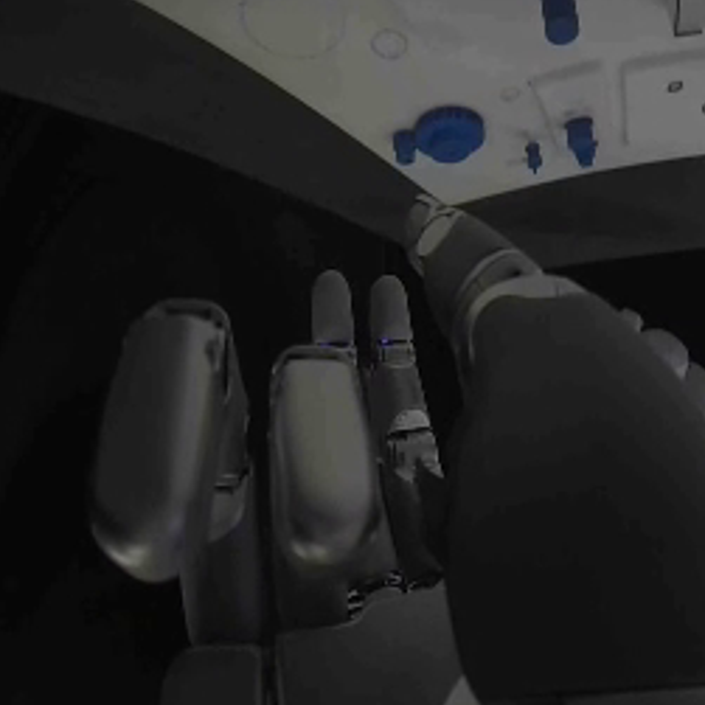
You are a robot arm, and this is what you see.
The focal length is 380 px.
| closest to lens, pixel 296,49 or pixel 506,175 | Pixel 296,49 |
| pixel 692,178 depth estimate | 11.9 inches |
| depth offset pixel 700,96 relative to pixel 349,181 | -8.7 inches |
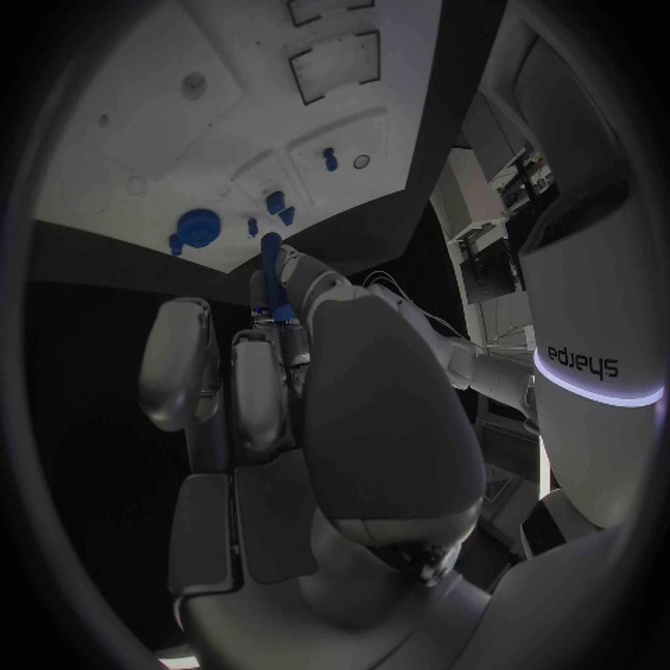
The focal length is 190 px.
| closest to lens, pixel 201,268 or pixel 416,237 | Pixel 201,268 |
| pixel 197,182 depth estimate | 5.8 inches |
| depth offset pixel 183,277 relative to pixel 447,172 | -31.5 inches |
